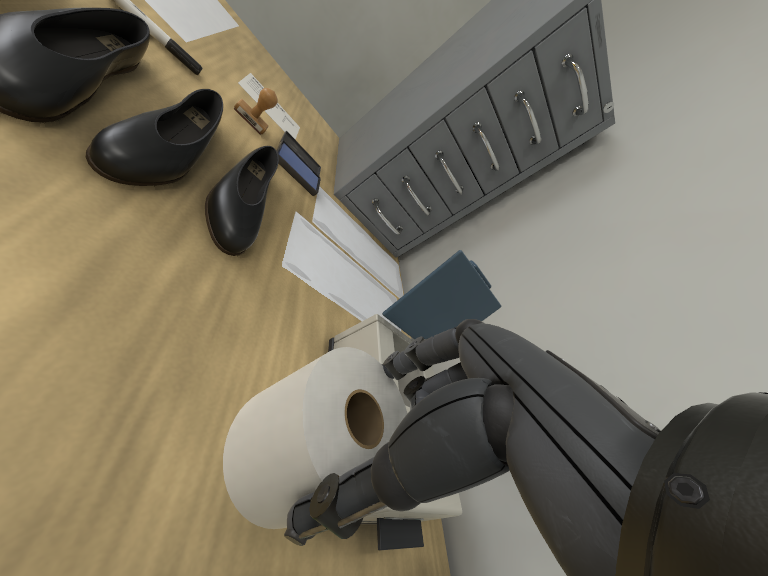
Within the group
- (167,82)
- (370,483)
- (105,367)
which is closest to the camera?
(370,483)

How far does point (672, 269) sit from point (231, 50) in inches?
38.31

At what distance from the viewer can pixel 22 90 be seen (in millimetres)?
232

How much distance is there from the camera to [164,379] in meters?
0.24

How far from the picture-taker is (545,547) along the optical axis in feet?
1.26

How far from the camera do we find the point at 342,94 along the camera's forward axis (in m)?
1.29

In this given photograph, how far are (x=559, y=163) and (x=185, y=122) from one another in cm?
80.6

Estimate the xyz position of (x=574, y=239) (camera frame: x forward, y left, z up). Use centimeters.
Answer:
(59.2, -40.0, 10.2)

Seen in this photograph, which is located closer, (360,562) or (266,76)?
(360,562)

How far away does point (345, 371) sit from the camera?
0.463 ft

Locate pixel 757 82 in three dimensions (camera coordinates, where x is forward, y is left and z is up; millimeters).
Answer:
(533, -707, 389)

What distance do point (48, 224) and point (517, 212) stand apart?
803 millimetres

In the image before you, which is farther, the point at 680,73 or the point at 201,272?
the point at 680,73

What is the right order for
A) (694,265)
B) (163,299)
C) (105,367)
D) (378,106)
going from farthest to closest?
1. (378,106)
2. (694,265)
3. (163,299)
4. (105,367)

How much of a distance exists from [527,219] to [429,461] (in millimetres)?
740

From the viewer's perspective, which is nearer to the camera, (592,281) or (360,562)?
(360,562)

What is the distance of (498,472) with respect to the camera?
70 mm

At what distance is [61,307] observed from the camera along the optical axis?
0.687ft

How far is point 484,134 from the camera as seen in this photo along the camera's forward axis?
2.003 feet

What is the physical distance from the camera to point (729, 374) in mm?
364

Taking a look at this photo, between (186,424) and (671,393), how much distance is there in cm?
58.2

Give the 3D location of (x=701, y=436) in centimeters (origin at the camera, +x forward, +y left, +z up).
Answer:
(3.9, -4.4, -2.0)

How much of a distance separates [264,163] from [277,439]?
0.50m
